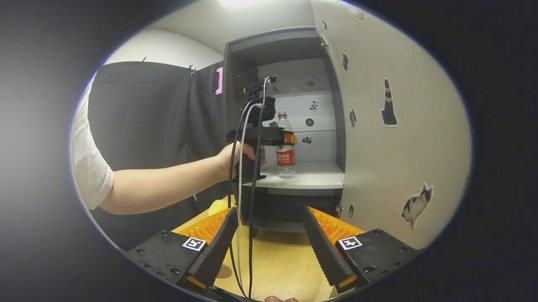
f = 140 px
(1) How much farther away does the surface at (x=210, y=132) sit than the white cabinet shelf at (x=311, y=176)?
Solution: Just about 46.0 cm.
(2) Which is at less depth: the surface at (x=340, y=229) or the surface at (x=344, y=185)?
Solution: The surface at (x=340, y=229), I think.
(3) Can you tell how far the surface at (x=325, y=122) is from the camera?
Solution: Roughly 57.8 cm from the viewpoint.
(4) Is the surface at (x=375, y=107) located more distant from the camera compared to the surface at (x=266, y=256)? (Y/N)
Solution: N
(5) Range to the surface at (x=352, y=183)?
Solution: Around 25.0 cm.
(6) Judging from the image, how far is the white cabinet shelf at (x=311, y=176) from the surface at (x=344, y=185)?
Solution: Around 12.6 cm, point to point.
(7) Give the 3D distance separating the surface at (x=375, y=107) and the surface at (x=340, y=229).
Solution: About 18.1 cm apart.
